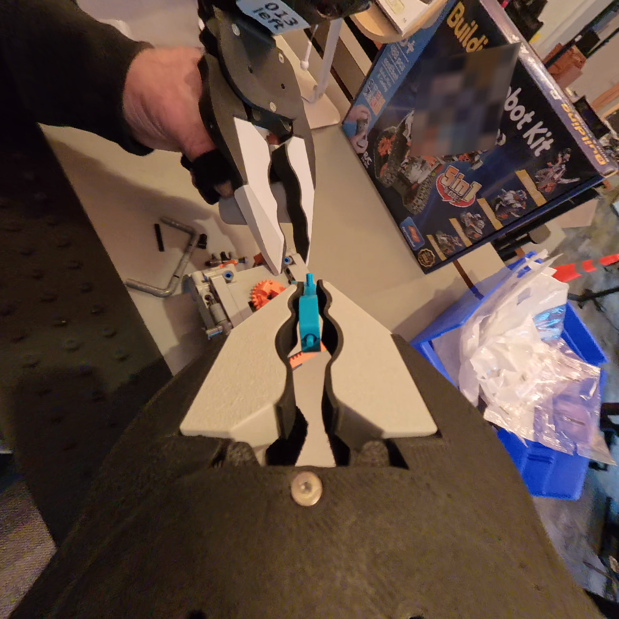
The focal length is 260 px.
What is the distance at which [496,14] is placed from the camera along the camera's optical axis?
0.935 ft

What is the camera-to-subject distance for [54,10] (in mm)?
164

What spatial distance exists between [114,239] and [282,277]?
0.586ft

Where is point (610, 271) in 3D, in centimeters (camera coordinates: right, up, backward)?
(456.0, 57.8, -393.1)

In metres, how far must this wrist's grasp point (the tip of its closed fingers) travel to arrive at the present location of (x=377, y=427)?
0.10

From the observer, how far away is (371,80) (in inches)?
15.96

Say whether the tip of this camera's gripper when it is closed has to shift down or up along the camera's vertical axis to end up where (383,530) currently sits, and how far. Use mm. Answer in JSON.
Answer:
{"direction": "down", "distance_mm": 53}

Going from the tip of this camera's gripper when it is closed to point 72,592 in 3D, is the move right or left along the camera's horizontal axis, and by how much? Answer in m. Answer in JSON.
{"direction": "left", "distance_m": 0.035}

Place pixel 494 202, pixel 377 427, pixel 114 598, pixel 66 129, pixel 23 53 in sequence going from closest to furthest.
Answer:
pixel 114 598 → pixel 377 427 → pixel 23 53 → pixel 66 129 → pixel 494 202

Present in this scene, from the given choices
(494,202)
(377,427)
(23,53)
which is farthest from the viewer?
(494,202)

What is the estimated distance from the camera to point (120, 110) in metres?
0.19

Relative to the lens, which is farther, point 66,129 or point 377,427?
point 66,129

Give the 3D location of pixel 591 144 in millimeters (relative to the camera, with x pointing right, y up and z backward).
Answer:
(290, 170, -267)

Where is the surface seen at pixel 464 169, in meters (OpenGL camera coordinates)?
(0.205, 0.185, -0.344)

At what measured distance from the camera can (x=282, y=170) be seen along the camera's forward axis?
206 mm

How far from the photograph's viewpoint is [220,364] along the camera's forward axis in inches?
3.19

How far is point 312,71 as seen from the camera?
504 mm

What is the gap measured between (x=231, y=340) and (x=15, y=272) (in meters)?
0.22

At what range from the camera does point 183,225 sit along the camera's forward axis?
28.1 centimetres

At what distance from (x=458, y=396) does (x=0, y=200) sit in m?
0.34

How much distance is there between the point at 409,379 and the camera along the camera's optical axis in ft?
0.25

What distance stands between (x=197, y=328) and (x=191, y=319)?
1.1 cm

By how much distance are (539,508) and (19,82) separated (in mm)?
2811

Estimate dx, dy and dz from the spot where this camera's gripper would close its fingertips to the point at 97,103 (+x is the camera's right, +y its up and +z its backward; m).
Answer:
(-0.153, 0.134, -0.034)

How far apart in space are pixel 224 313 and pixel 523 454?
0.41 meters

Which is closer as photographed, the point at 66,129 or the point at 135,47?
the point at 135,47

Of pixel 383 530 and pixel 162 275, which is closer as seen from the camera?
pixel 383 530
